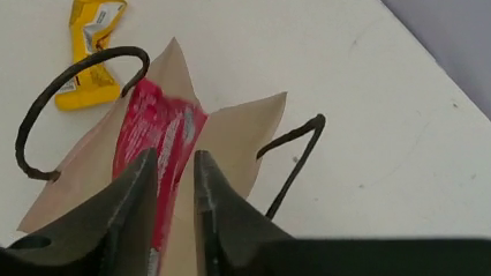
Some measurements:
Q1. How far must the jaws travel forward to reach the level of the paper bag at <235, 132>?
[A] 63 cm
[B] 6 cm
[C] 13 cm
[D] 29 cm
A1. B

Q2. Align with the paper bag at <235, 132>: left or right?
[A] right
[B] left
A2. A

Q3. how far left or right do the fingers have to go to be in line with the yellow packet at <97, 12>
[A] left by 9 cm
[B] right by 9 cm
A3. A

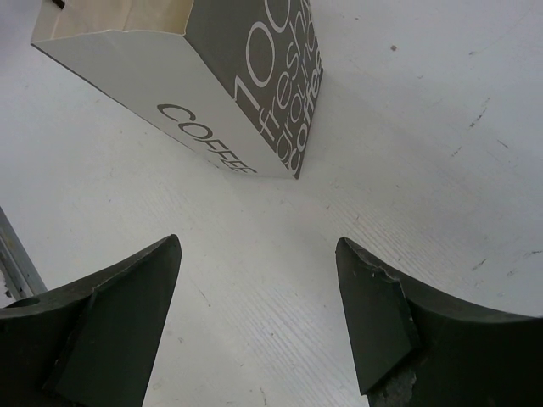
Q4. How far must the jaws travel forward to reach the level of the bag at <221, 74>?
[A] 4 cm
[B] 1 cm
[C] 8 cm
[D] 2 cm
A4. C

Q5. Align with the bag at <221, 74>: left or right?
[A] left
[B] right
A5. A

